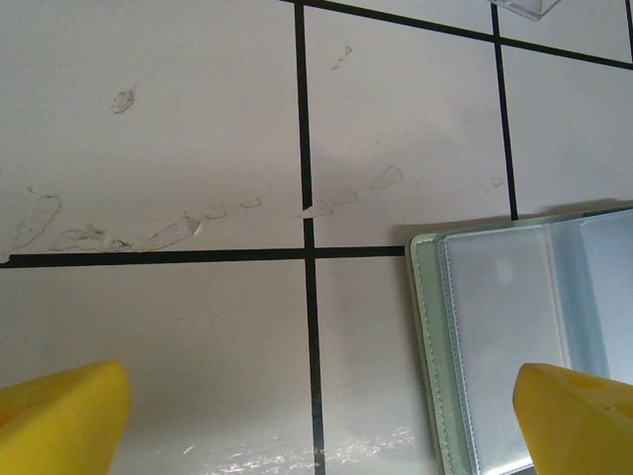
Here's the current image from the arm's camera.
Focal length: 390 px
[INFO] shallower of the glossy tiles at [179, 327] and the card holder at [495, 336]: the glossy tiles
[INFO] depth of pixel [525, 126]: 7.3 in
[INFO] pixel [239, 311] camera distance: 5.2 in
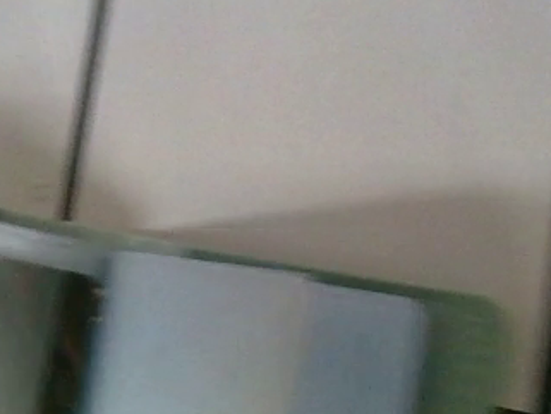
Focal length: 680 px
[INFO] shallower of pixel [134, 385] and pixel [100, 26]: pixel [134, 385]
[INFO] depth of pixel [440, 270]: 4.4 in
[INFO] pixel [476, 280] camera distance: 4.3 in
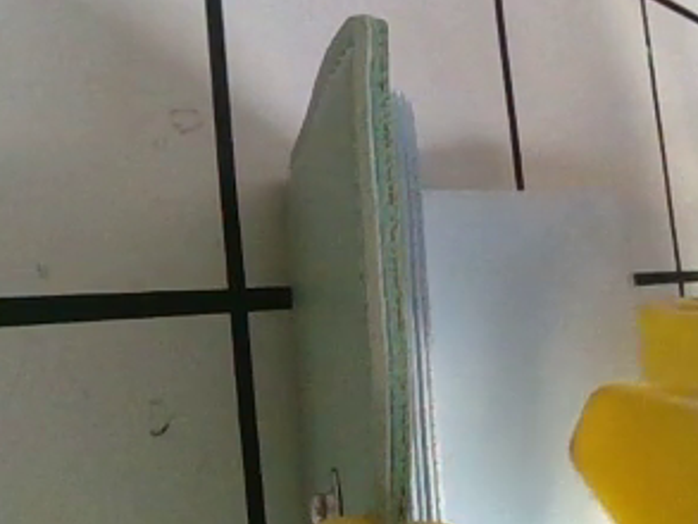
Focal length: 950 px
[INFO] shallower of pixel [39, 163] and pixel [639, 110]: pixel [39, 163]
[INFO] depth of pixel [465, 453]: 7.6 in
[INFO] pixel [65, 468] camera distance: 5.2 in
